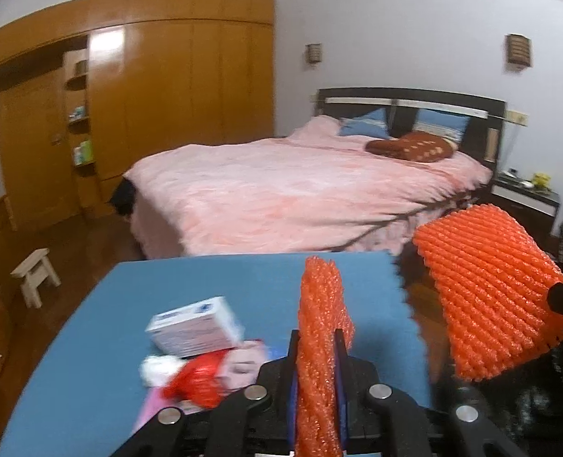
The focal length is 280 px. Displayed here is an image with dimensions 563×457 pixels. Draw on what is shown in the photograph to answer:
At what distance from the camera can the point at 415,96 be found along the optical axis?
199.1 cm

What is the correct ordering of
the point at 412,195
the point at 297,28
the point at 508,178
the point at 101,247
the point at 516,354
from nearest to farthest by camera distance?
the point at 516,354 → the point at 412,195 → the point at 508,178 → the point at 101,247 → the point at 297,28

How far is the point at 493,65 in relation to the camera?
54.49 inches

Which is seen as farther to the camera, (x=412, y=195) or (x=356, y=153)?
(x=356, y=153)

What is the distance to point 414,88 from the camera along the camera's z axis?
6.591 feet

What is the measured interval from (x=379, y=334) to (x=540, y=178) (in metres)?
1.938

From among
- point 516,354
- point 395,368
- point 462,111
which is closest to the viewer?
point 516,354

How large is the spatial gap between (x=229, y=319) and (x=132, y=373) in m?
0.163

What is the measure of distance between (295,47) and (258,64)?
20.16 inches

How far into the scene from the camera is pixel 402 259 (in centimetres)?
103.3

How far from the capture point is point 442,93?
1.790m

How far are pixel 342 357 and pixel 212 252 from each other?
565mm

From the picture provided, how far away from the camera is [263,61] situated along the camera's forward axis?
319.8cm

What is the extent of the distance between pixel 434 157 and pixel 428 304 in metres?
0.923

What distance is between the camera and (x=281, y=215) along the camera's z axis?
2.509ft

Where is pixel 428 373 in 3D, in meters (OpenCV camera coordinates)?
(0.178, 0.174, 0.277)

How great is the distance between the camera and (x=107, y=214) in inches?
104.72

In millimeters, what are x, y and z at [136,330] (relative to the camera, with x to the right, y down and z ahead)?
(-228, 147, 374)

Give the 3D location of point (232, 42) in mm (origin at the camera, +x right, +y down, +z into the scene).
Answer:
(-656, -2264, 2854)

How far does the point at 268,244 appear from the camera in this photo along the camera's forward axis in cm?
69.1

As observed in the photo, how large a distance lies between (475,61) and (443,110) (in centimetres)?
52.6

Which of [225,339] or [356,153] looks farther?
[356,153]

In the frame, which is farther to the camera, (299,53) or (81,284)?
(299,53)
